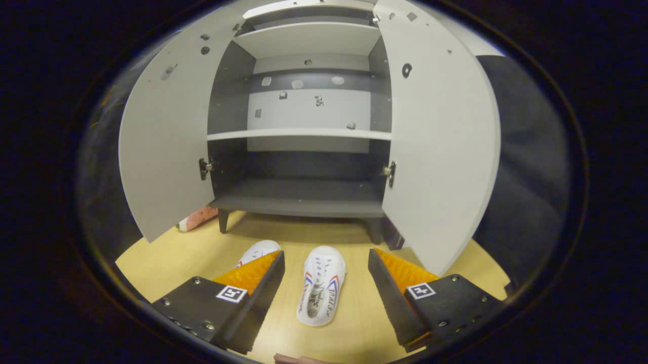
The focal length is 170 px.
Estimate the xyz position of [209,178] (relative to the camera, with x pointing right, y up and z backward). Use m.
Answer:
(-0.298, 0.021, -0.342)

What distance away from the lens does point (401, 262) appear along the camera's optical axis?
0.365 feet

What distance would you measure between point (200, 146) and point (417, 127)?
46.0 cm

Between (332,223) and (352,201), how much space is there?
14.3 centimetres

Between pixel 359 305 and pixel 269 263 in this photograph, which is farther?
pixel 359 305

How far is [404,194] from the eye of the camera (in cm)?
27.7

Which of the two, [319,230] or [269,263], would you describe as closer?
[269,263]

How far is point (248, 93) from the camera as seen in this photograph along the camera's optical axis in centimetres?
50.1

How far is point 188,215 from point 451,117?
1.650 ft

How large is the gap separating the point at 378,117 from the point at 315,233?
17.70 inches

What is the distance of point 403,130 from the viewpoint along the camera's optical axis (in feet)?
0.897

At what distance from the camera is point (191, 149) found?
263 millimetres

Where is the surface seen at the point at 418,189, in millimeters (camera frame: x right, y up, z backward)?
(151, -7, -230)

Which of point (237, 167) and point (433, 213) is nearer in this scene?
point (433, 213)

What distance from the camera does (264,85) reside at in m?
0.510

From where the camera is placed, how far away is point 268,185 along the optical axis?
50.4 centimetres

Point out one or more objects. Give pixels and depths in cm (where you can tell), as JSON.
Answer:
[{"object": "wooden floor", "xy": [167, 253]}, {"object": "shoe cabinet", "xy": [304, 197], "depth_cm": 42.6}]

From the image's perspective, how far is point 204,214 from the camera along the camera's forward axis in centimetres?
41.5
